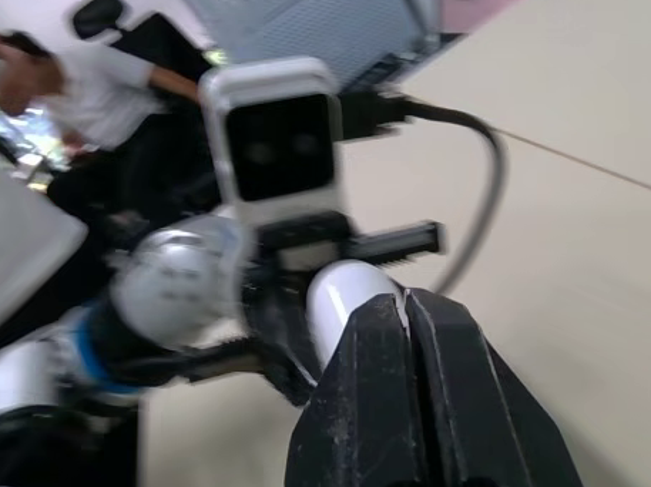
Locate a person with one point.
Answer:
(99, 88)

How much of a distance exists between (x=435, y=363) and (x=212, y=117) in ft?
0.481

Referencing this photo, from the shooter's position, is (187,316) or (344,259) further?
(187,316)

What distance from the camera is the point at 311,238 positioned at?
0.647 feet

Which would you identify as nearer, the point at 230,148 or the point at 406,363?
the point at 406,363

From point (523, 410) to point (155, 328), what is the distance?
257 millimetres

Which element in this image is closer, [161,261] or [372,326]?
[372,326]

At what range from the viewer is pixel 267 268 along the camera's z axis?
0.659ft

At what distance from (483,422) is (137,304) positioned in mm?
259

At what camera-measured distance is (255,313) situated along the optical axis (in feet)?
0.655

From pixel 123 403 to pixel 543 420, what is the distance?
12.67 inches

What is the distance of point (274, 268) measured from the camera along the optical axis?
0.650ft

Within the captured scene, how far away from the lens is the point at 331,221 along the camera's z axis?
20.9 cm

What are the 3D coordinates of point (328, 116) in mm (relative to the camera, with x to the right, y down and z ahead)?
(1, -45, 198)

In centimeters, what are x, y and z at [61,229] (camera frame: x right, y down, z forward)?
(-43.8, -2.2, 94.7)

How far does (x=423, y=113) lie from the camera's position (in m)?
0.228

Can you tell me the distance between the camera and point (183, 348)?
31.1 cm

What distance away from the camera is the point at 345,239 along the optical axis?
0.201m
